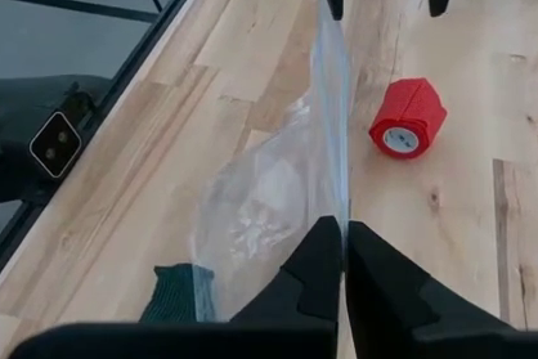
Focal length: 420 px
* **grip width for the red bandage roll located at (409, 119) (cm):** 5.0
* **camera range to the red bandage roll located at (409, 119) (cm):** 33.3
